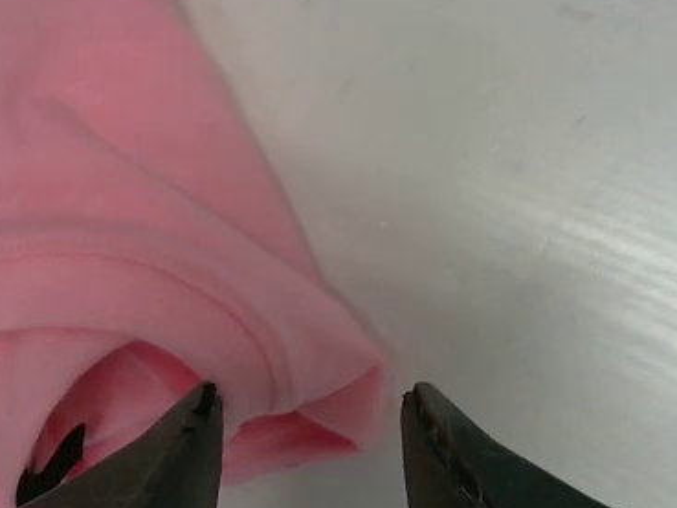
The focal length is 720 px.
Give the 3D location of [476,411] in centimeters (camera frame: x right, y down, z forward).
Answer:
(3.8, 4.4, 20.1)

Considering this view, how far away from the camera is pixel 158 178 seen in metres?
0.181

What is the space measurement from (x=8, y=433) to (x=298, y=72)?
13.0 centimetres

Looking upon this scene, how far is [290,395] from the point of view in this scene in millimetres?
175

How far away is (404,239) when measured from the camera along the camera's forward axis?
8.24 inches

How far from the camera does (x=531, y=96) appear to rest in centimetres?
20.3

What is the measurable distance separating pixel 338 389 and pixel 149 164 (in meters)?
0.077

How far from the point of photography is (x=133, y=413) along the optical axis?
180 mm

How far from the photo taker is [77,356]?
0.161 metres

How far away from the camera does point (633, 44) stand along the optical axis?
0.644 ft

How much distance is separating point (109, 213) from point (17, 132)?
3.3 centimetres

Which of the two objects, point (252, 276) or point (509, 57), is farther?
point (509, 57)

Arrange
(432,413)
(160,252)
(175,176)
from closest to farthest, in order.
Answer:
(432,413) < (160,252) < (175,176)

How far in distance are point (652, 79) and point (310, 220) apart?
0.331ft

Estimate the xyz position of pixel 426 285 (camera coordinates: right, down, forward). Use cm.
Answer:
(2.5, 0.9, 20.7)

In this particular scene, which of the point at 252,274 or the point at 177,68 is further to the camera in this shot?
the point at 177,68

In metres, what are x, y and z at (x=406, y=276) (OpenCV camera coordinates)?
(0.019, 0.007, 0.208)

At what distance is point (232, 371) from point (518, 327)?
8.1 cm

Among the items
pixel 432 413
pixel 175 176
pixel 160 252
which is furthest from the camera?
pixel 175 176

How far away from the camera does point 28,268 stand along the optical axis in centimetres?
16.6

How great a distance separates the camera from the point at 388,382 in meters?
0.207

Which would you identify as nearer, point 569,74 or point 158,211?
point 158,211

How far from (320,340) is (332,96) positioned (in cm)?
7.9
